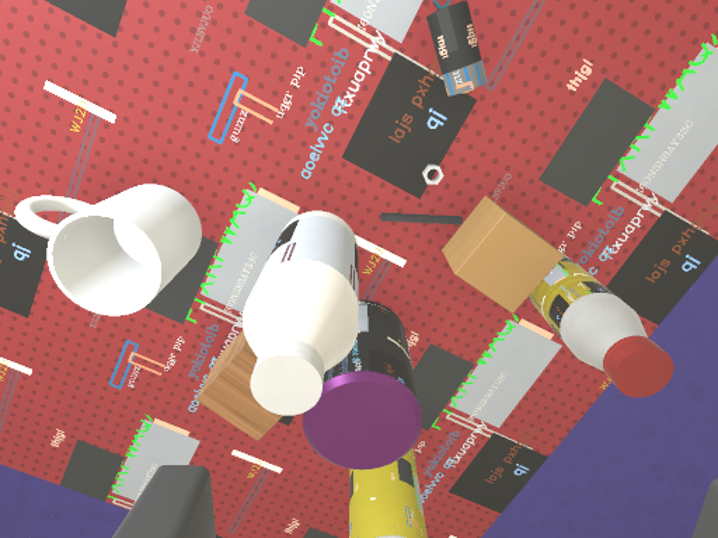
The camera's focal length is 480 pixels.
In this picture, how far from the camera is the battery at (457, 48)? About 293 millimeters.
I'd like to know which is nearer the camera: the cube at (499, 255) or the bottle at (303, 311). The bottle.
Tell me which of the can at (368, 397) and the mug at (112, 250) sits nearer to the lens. The can.
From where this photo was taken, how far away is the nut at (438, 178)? About 341 millimeters.
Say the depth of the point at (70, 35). About 312 millimeters.
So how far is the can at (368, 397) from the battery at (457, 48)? About 219 millimeters.
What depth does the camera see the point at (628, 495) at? About 1680 millimeters.
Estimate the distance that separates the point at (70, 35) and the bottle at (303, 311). About 254 millimeters.
